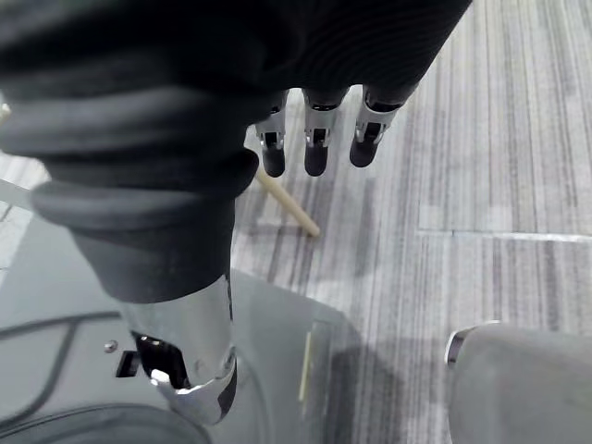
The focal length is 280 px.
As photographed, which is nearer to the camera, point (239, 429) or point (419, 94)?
point (239, 429)

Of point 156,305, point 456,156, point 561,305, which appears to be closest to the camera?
point 156,305

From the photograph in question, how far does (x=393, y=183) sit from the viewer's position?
638mm

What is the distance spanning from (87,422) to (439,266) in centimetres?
55.2

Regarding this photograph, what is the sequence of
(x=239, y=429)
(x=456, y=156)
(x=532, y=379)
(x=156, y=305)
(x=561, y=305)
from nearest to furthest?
(x=156, y=305) → (x=532, y=379) → (x=239, y=429) → (x=561, y=305) → (x=456, y=156)

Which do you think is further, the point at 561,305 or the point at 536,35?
the point at 536,35

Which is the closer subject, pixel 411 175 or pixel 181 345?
pixel 181 345

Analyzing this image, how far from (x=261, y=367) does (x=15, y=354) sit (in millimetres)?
228

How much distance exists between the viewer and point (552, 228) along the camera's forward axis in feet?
1.581

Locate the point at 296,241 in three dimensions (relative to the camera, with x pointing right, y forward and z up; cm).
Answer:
(1.9, 69.2, -2.3)

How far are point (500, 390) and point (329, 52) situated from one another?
19.7 cm

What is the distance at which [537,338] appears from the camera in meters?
0.167

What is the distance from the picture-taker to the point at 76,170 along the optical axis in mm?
47

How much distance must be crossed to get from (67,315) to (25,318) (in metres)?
0.019

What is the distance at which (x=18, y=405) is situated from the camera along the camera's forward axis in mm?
134

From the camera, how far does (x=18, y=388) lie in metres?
0.136

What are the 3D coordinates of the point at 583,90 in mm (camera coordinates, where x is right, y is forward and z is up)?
(586, 539, 284)

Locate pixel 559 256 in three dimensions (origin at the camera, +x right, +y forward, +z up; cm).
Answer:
(45.3, 46.3, -4.1)

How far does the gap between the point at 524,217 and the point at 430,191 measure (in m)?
0.167

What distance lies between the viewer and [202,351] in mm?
74

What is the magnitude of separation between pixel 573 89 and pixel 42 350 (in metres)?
0.883

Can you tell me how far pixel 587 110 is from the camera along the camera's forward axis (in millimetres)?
522

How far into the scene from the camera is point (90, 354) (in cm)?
16.6
